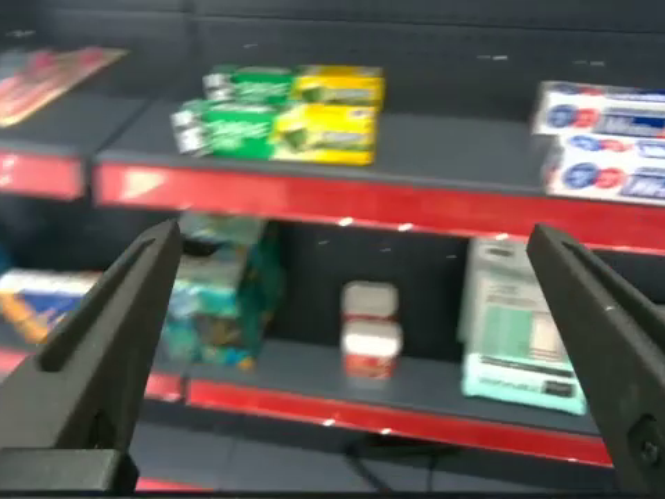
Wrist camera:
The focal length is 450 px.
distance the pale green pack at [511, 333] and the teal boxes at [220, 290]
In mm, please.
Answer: The distance of the pale green pack at [511, 333] from the teal boxes at [220, 290] is about 428 millimetres.
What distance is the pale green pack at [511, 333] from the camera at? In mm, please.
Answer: The picture puts the pale green pack at [511, 333] at a depth of 682 millimetres.
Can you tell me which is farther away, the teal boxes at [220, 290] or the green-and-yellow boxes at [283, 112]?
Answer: Comparing how far the teal boxes at [220, 290] and the green-and-yellow boxes at [283, 112] are from the camera, the farther is the teal boxes.
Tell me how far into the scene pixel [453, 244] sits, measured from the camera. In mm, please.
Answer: From where the picture was taken, pixel [453, 244] is about 755 millimetres away.
